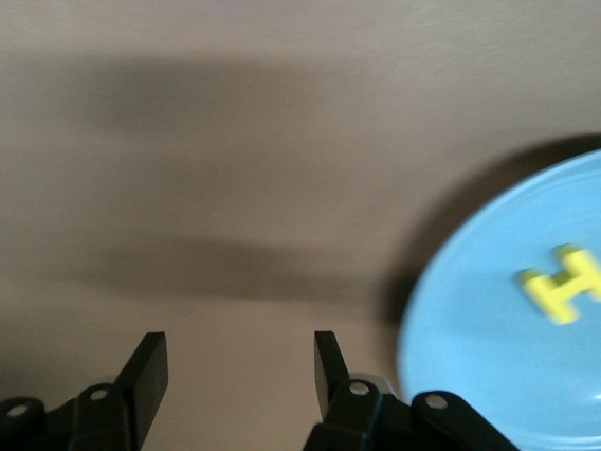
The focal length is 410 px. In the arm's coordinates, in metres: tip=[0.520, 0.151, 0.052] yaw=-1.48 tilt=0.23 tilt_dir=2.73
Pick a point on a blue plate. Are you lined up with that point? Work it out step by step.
Blue plate: at (476, 367)
Where the gripper would land: (256, 279)
Offset right in the image ≈ 0.117 m
Offset up in the image ≈ -0.048 m
Image right, in the arm's axes = (cos(yaw), sin(yaw)) = (cos(-1.48), sin(-1.48)) = (0.091, -0.996)
Image up, in the arm's axes = (-sin(yaw), cos(yaw)) = (0.996, 0.091)
Move = offset right × image right + offset up × image up = 0.117 × (0.091, -0.996) + (-0.048) × (0.996, 0.091) = (-0.037, -0.121) m
Goal = tip + move = (0.520, 0.151) + (-0.037, -0.121) = (0.483, 0.030) m
Distance to move = √((-0.037)² + (-0.121)²) = 0.127 m
Lined up (within 0.02 m)? 0.127 ≥ 0.02, so no
